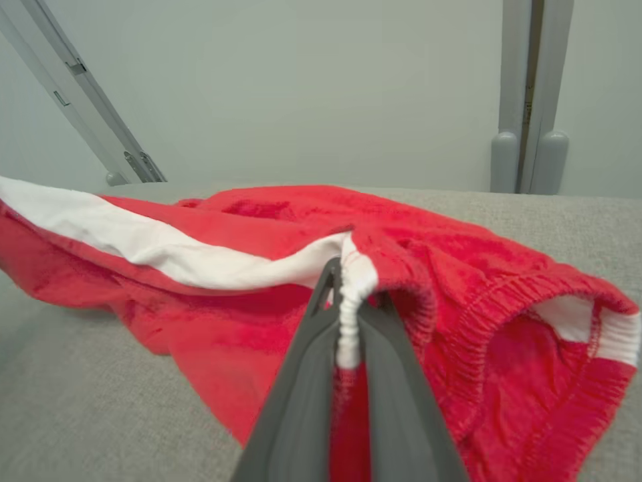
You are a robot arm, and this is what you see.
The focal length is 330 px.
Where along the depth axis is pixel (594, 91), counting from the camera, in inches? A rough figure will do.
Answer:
16 inches
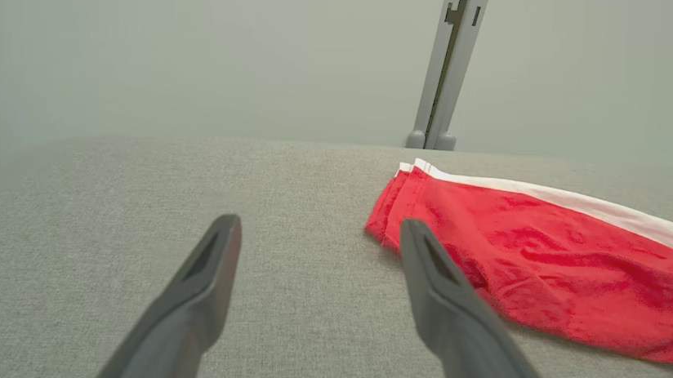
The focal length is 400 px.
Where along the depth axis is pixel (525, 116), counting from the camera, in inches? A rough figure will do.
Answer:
36 inches
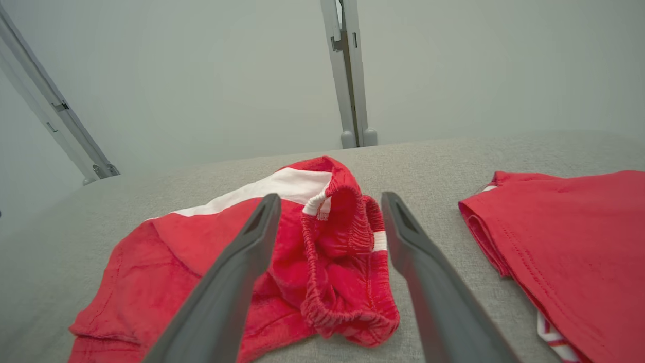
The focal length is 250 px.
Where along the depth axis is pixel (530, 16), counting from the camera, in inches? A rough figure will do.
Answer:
21 inches
